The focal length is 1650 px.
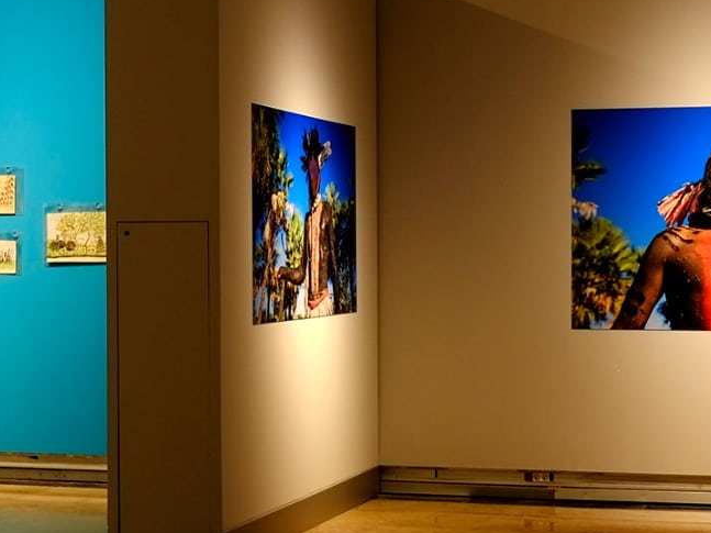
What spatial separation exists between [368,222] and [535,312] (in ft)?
5.05

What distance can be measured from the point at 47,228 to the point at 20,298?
2.10 ft

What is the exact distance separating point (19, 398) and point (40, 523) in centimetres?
212

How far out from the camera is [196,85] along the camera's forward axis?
34.3 feet

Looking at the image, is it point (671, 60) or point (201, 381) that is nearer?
point (201, 381)

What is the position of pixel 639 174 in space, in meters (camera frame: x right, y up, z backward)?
(2.24, 0.73, -13.01)

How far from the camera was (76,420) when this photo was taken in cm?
1400

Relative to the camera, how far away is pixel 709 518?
12.4 m

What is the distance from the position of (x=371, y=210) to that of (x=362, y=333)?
1.04m

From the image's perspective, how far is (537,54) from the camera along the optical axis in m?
13.3

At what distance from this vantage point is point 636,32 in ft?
42.6

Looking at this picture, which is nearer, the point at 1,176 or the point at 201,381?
the point at 201,381

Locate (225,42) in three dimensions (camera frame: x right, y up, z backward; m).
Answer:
(-0.82, 1.42, -10.52)

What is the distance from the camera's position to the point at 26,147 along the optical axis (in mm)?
14187

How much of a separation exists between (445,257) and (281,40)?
281 centimetres

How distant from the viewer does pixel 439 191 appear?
13.6m

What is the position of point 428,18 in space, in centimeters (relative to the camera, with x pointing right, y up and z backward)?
(60, 204, -1356)

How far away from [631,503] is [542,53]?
144 inches

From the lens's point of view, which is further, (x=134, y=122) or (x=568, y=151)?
(x=568, y=151)

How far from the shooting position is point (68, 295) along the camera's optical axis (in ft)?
46.0

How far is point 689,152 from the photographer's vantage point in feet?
42.3
